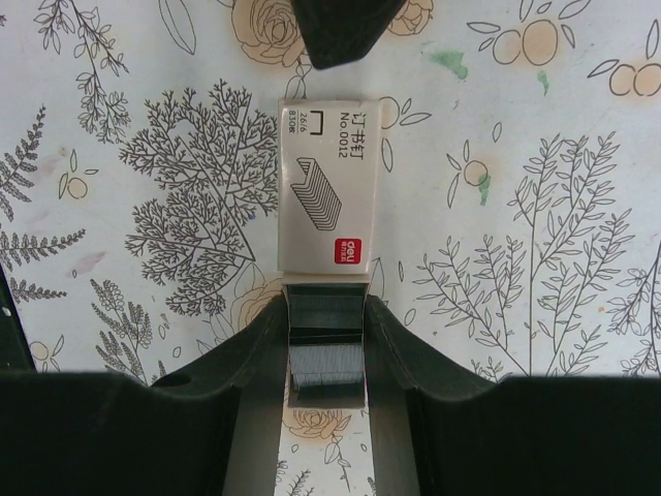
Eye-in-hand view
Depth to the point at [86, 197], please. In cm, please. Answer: 14.5 centimeters
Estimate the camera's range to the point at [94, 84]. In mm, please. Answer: 133 millimeters
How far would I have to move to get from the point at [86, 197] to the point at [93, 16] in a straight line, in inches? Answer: 2.3 inches
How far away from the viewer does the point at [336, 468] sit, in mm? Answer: 178 millimeters
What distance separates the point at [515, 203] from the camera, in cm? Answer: 13.9 centimeters
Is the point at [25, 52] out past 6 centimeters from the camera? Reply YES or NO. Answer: YES
